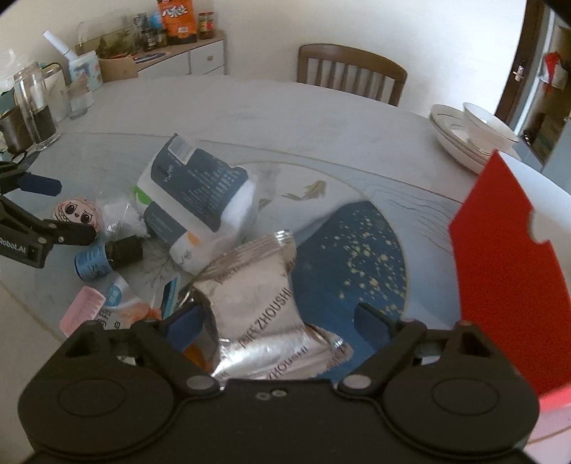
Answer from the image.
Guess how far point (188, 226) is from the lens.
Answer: Point (188, 226) sits about 20.1 cm away.
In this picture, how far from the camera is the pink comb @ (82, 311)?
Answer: It's about 14.9 cm away.
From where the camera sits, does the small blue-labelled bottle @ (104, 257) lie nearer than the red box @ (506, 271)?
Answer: no
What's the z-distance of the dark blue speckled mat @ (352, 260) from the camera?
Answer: About 21.8 cm from the camera.
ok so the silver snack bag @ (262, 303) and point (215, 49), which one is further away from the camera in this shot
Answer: It's point (215, 49).
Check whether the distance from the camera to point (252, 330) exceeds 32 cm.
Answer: no
